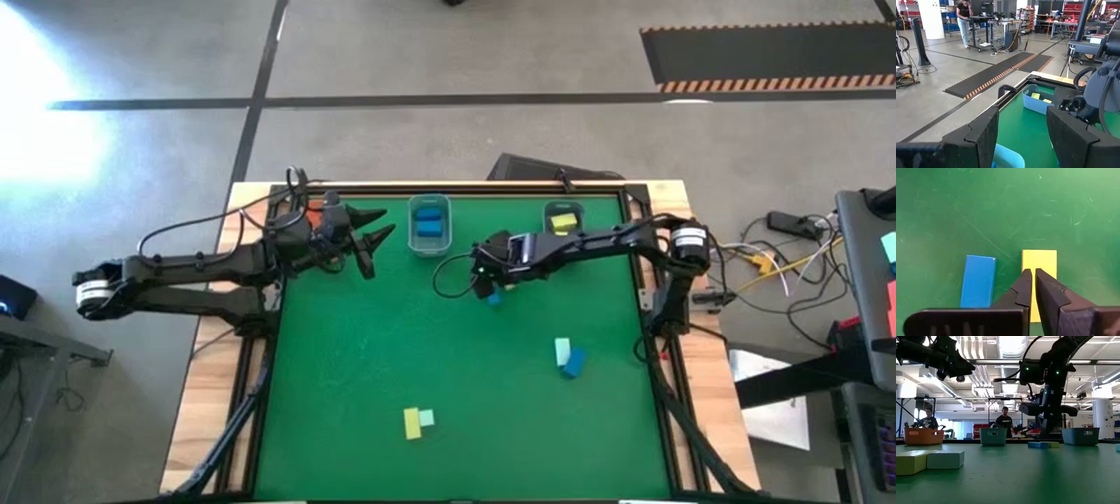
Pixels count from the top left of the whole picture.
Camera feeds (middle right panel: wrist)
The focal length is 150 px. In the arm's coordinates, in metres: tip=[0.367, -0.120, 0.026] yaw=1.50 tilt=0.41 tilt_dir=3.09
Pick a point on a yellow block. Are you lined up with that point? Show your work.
Yellow block: at (1039, 259)
Going straight down, the gripper lands at: (1032, 271)
Offset right in the image: about 0.005 m
Offset up in the image: about 0.011 m
Image right, in the arm's axes = (cos(yaw), sin(yaw)) = (cos(1.50), sin(1.50)) = (0.071, 0.997)
Image up, in the arm's axes = (-sin(yaw), cos(yaw)) = (-0.997, 0.071)
Move = offset right * image right + offset up * image up = 0.005 * (0.071, 0.997) + 0.011 * (-0.997, 0.071) = (-0.011, 0.006) m
Goal = tip + move = (0.367, -0.120) + (-0.011, 0.006) = (0.356, -0.114) m
Length of the move = sqrt((-0.011)^2 + 0.006^2) = 0.013 m
Lined up (within 0.02 m)? 0.013 < 0.02, so yes
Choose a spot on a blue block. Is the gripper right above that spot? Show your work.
Blue block: at (978, 281)
Going straight down, the gripper lands at: (1032, 271)
Offset right in the image: about -0.047 m
Offset up in the image: about -0.007 m
Image right, in the arm's axes = (cos(yaw), sin(yaw)) = (cos(1.50), sin(1.50)) = (0.071, 0.997)
Image up, in the arm's axes = (-sin(yaw), cos(yaw)) = (-0.997, 0.071)
Move = offset right * image right + offset up * image up = -0.047 * (0.071, 0.997) + (-0.007) * (-0.997, 0.071) = (0.004, -0.047) m
Goal = tip + move = (0.367, -0.120) + (0.004, -0.047) = (0.371, -0.167) m
Length of the move = sqrt(0.004^2 + (-0.047)^2) = 0.047 m
Lined up (within 0.02 m)? 0.047 >= 0.02, so no
